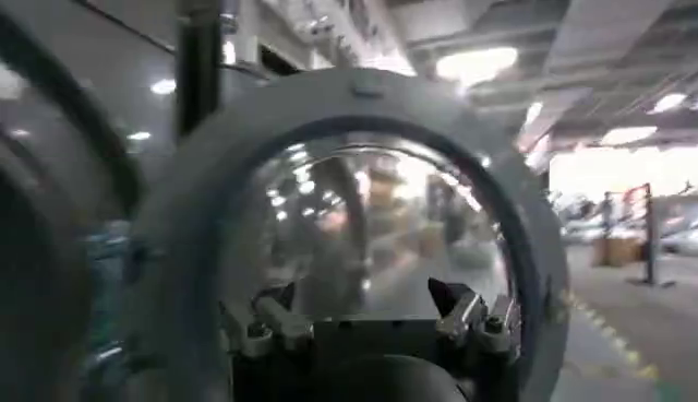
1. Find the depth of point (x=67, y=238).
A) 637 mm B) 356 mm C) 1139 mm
B
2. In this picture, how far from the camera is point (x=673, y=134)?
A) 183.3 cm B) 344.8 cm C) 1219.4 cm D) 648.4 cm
D
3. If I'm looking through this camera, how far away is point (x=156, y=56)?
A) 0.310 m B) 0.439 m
B
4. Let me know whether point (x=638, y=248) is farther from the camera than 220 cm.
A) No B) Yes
B
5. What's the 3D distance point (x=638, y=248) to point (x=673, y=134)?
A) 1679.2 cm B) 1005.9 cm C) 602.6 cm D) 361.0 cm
D
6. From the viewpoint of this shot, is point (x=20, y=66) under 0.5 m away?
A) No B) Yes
B
